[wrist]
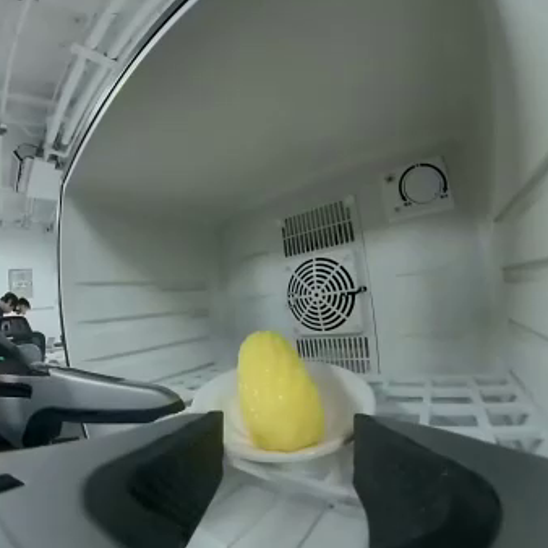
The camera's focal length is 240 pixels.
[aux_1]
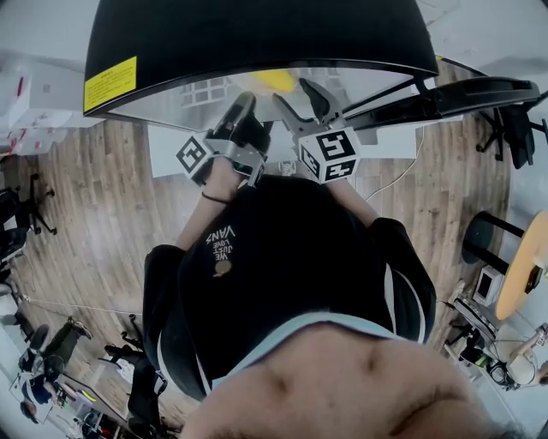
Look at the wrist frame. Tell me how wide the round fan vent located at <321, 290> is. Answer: 82 millimetres or so.
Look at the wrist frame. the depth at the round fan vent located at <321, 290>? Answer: 268 millimetres from the camera.
